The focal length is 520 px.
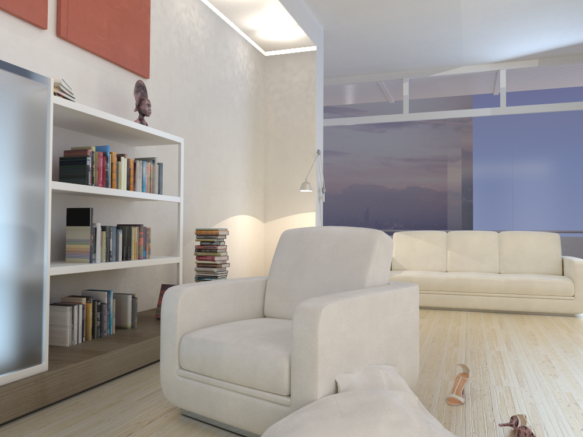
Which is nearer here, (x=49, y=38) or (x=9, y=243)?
(x=9, y=243)

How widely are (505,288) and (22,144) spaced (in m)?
4.68

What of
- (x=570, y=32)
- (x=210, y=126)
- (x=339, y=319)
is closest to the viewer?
(x=339, y=319)

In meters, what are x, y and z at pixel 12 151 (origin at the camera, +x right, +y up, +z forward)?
(-1.22, 0.29, 2.27)

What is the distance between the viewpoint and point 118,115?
4003mm

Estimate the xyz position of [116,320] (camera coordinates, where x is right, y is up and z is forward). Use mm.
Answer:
(-1193, -697, 3520)

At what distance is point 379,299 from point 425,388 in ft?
2.89

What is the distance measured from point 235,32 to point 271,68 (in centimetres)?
95

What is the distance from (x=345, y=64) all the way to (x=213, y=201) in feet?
13.7

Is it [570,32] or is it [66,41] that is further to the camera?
[570,32]

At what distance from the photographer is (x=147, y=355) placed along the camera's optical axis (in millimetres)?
3162

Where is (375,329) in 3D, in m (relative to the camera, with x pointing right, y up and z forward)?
(0.35, -0.46, 2.14)

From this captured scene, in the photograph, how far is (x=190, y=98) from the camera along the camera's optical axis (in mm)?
5054

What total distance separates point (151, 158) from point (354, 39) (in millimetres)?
4557

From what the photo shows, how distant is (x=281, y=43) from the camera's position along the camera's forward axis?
260 inches

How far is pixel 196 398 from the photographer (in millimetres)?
2231

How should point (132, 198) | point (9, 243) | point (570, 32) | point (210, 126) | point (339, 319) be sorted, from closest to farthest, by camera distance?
point (339, 319) < point (9, 243) < point (132, 198) < point (210, 126) < point (570, 32)

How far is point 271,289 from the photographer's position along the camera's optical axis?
2723 mm

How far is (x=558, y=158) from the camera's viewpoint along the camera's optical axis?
807cm

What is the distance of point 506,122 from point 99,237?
23.4 ft

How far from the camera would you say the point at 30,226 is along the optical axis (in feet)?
7.73

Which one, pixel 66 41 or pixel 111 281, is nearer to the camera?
pixel 66 41

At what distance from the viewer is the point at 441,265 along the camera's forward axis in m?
6.08
